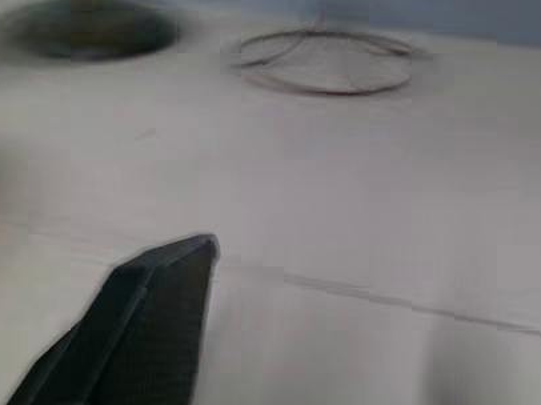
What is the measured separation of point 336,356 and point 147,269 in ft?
0.372

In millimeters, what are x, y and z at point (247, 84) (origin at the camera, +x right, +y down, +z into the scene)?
(-17, -91, 414)

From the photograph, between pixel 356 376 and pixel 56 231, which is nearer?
pixel 356 376

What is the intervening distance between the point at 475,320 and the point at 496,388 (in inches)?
1.21

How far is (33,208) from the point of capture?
254mm

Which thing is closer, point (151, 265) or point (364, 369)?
point (151, 265)

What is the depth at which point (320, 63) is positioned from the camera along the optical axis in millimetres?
463

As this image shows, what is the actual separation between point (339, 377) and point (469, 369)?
0.045 metres

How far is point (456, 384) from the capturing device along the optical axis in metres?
0.166

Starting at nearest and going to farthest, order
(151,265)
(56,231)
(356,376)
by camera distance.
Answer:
(151,265), (356,376), (56,231)

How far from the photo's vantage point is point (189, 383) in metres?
0.085

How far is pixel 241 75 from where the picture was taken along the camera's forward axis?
43.2cm

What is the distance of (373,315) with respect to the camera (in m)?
0.193

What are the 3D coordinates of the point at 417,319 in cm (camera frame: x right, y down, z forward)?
(5.5, 4.4, 19.2)

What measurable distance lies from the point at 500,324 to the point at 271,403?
0.091 meters

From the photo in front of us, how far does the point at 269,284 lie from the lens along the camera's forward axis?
207 mm

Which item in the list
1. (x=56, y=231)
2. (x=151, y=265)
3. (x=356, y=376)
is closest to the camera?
(x=151, y=265)

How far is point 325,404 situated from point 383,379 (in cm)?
2.3

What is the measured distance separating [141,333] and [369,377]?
0.387 feet

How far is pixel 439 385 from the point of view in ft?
0.545

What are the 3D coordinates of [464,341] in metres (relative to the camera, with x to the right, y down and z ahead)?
(0.069, 0.050, 0.181)

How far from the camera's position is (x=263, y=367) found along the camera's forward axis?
16.9cm
